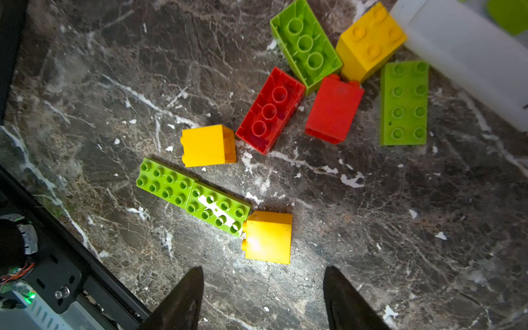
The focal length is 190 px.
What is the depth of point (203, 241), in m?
0.202
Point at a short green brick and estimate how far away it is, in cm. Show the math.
Position in the image: (215, 208)
Edges: (210, 224), (224, 193)
Size in pixels = sqrt((224 - 210)^2 + (224 - 193)^2) = 34 px
Real size: about 3.3 cm
Depth = focal length * real size / size in pixels = 190 * 3.3 / 34 = 18.4 cm
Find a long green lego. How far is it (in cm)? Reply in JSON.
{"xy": [404, 76], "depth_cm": 15.1}
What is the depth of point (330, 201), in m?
0.175
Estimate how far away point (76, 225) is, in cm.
23.3
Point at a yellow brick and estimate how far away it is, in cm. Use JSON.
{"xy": [371, 40], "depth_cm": 12.8}
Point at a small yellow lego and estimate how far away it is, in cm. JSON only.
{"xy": [208, 143], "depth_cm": 16.2}
